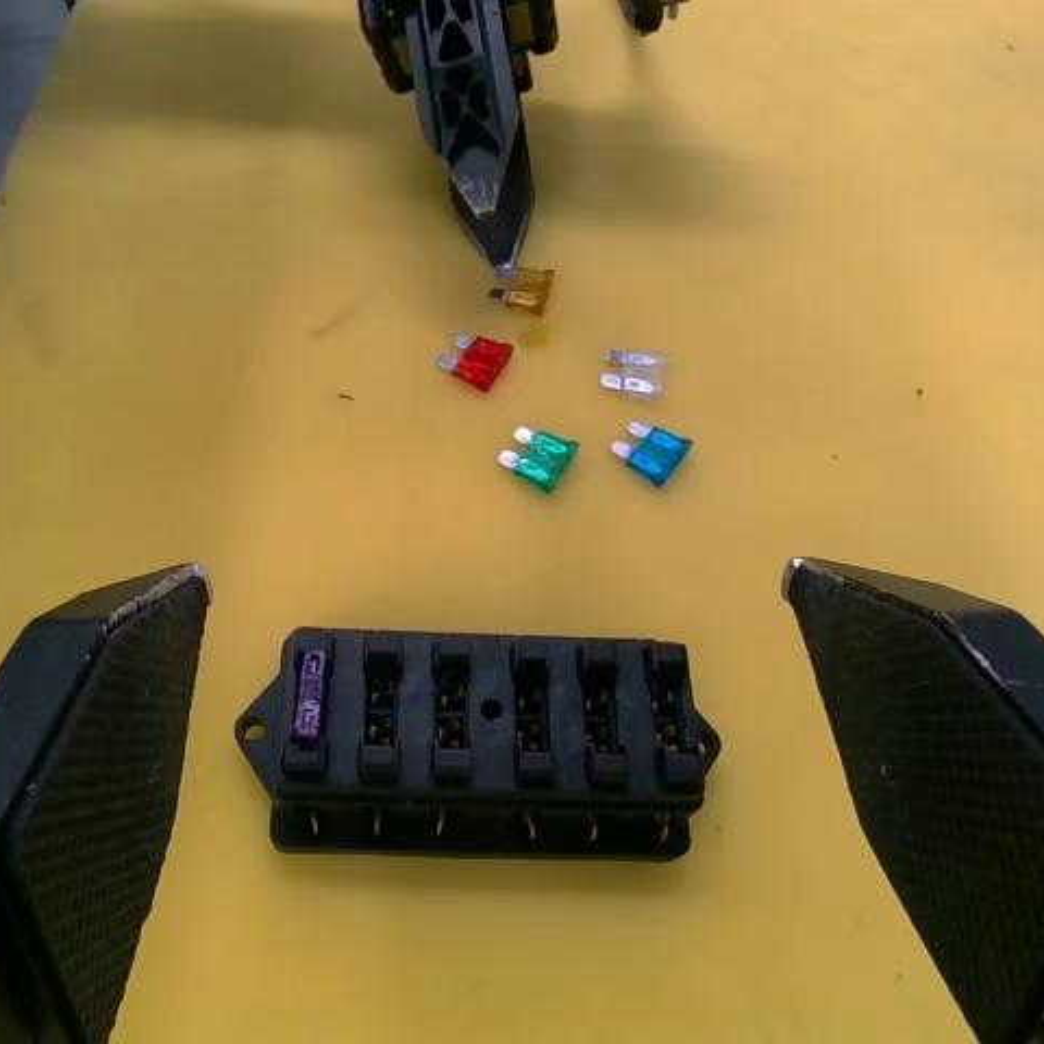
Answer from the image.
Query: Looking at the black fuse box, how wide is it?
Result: 4.7 cm
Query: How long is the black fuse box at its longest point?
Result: 11.0 cm
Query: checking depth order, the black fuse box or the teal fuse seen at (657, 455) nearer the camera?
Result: The black fuse box
